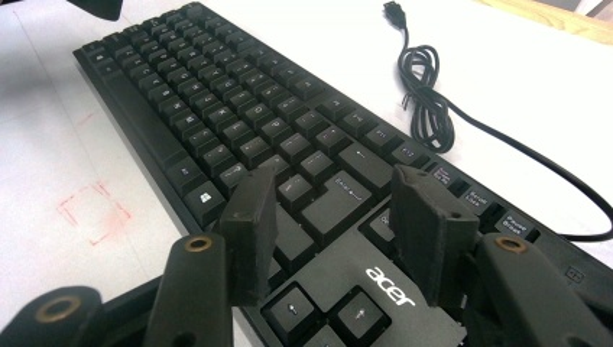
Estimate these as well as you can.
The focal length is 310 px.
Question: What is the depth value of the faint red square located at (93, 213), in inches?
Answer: 7

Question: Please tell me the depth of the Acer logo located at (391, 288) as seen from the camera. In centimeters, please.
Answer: 13

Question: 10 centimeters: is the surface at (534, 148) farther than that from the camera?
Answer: yes

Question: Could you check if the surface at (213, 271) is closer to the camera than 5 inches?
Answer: yes

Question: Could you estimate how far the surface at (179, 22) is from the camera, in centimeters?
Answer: 29

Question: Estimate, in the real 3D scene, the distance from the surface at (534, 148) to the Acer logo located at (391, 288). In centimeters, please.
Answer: 15

